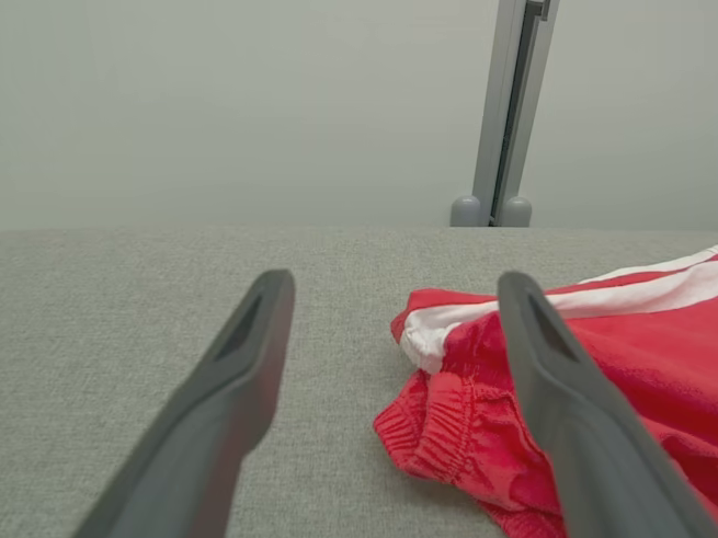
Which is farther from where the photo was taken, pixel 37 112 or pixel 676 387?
pixel 37 112

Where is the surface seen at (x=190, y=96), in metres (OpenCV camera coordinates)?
(-0.201, -0.205, 0.653)

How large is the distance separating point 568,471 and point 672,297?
10.64 inches

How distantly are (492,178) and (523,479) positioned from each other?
54.8cm

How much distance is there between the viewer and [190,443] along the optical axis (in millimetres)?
70

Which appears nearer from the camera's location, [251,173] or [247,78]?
[247,78]

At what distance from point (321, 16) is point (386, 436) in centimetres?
51.2

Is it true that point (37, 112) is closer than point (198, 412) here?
No

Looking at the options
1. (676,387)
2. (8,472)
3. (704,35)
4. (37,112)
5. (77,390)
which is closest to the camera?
(676,387)

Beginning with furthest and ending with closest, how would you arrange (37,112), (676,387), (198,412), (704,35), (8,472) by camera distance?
(37,112) > (704,35) > (8,472) > (676,387) > (198,412)

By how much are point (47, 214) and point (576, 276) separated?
70.5cm

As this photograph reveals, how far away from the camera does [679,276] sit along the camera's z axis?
0.30 metres

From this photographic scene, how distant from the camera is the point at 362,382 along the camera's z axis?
26.9 cm

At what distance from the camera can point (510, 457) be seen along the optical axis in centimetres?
20.2

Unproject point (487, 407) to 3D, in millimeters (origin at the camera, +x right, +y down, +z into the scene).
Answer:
(50, 54, 208)

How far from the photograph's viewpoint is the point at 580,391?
0.242 ft

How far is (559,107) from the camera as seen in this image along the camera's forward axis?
0.64 m

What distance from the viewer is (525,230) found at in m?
0.41

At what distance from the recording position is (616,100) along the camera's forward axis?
2.051ft

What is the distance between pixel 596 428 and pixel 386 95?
61.3 cm

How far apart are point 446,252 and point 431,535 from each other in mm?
209

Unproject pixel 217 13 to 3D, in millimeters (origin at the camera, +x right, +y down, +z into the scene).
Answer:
(-156, -281, 596)

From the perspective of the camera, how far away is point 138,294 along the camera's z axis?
34.3 cm
